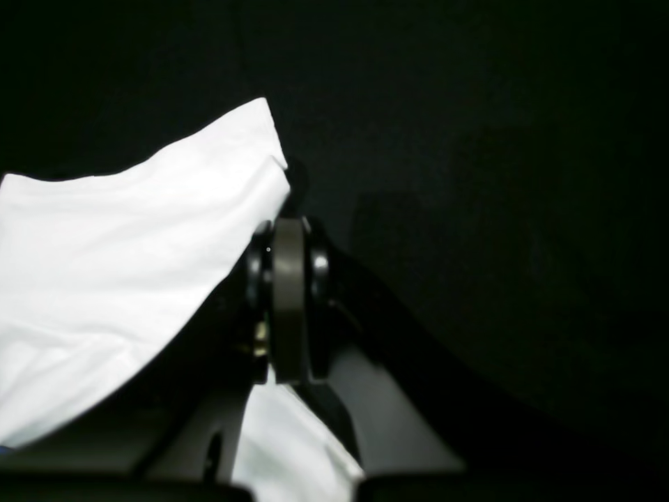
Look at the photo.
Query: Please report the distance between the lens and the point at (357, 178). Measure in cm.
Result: 21.0
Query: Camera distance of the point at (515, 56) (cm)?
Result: 20.8
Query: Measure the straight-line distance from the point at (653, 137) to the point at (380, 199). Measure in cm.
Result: 12.6
